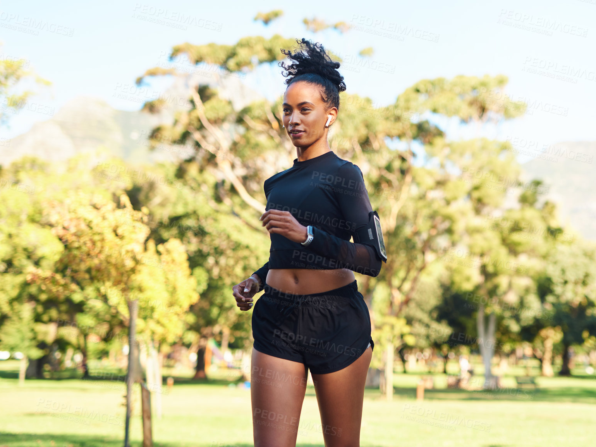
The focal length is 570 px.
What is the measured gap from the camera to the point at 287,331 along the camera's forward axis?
2391 mm

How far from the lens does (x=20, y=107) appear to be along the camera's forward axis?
15003 millimetres

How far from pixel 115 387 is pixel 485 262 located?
2164 cm

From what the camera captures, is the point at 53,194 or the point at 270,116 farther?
the point at 53,194

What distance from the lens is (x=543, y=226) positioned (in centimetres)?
2931

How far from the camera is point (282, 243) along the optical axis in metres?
2.44

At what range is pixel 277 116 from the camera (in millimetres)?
21432

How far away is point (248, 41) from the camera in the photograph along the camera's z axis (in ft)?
69.7

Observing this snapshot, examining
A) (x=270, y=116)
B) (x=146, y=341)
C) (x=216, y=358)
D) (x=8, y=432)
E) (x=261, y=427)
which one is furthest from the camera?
(x=216, y=358)

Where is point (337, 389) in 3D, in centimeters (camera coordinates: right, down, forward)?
(17, 69, 237)

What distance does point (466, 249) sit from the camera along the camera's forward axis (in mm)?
26602

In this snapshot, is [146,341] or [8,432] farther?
[146,341]

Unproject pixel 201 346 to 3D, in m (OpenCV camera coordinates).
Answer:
(-7.14, 9.17, 42.51)

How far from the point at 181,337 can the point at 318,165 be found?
3735 cm

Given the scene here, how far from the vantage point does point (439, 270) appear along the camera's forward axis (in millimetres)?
49977

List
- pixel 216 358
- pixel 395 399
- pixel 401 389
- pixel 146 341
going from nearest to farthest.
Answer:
pixel 146 341 < pixel 395 399 < pixel 401 389 < pixel 216 358

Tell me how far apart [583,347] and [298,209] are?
179ft

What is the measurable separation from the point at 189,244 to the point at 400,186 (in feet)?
45.9

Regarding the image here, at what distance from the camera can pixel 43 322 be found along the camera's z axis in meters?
35.9

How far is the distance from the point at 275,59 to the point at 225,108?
2834 mm

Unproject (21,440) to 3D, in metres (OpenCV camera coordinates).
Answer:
(-4.83, 3.80, 10.06)

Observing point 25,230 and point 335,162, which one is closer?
point 335,162

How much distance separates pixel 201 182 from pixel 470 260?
13675 millimetres
